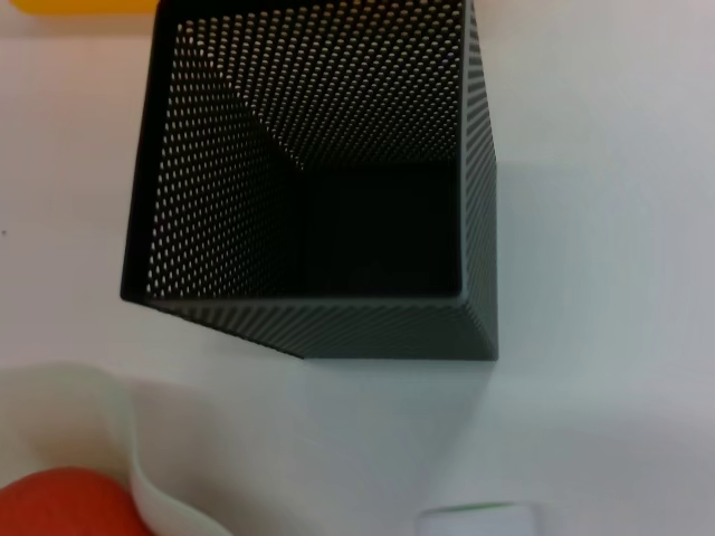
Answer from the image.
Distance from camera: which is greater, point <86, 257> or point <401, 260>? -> Point <86, 257>.
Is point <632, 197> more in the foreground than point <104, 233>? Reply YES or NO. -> YES.
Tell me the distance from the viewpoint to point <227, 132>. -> Around 19.6 cm.
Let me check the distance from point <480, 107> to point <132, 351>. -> Around 16.9 cm.
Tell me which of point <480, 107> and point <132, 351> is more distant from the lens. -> Point <132, 351>.
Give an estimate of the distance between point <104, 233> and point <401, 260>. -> Around 12.9 cm.
